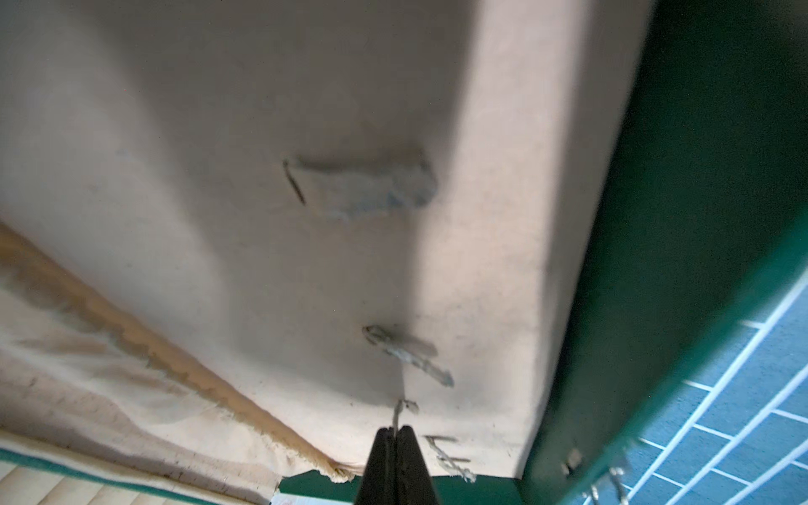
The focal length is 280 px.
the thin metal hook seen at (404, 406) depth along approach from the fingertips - 1.1 cm
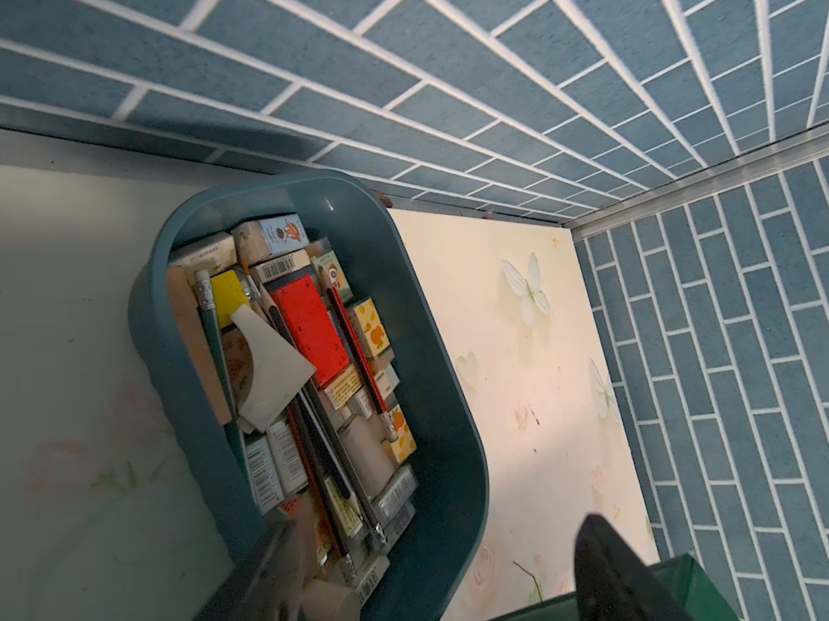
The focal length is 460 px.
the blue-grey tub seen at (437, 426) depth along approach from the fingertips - 19.2 cm
